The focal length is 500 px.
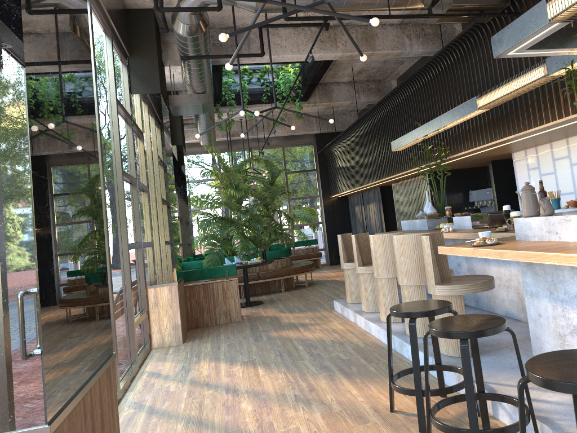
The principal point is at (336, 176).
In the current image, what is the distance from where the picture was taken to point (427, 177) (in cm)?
941

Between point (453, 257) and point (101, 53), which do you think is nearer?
point (101, 53)

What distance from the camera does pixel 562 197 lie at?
659 cm

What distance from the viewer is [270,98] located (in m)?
9.82

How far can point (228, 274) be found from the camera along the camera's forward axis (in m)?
7.58

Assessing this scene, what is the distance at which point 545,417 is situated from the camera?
2.70 metres

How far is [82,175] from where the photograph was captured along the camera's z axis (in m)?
2.34

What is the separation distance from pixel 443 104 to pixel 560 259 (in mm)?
5267

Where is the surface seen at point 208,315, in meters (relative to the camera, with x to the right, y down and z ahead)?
(-1.89, 2.06, 7.43)

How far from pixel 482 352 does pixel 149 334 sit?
4210 millimetres

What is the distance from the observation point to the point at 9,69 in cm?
172

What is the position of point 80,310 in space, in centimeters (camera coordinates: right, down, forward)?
(-108, 57, 211)

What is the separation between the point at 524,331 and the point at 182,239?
24.8 feet

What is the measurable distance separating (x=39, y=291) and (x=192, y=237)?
9.61 metres

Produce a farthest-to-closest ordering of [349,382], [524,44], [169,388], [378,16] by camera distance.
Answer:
[378,16]
[169,388]
[349,382]
[524,44]

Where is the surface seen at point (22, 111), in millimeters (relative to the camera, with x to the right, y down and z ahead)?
(-1076, -223, 1713)

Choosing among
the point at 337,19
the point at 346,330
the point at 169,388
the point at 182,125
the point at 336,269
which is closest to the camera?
the point at 337,19

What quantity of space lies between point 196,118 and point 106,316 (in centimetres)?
741

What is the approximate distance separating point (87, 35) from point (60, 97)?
2.53ft

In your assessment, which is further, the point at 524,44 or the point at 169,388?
the point at 169,388

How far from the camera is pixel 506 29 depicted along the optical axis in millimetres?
3287

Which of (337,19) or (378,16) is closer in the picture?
(337,19)

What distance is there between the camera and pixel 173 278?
642 cm
